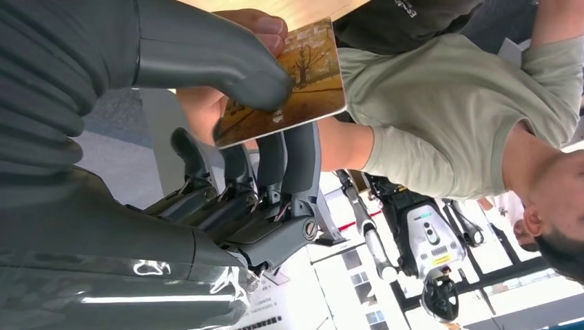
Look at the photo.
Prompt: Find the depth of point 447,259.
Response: Roughly 1.683 m

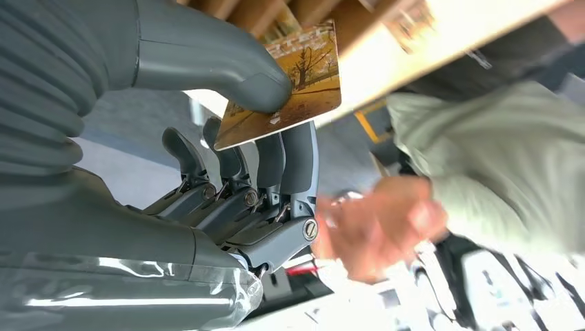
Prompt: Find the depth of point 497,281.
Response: Roughly 1.562 m

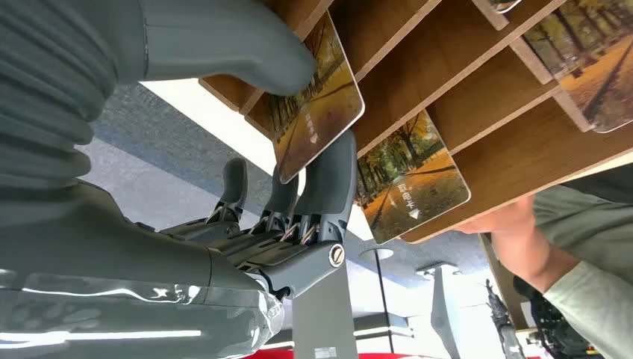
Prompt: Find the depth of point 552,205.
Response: Roughly 0.666 m

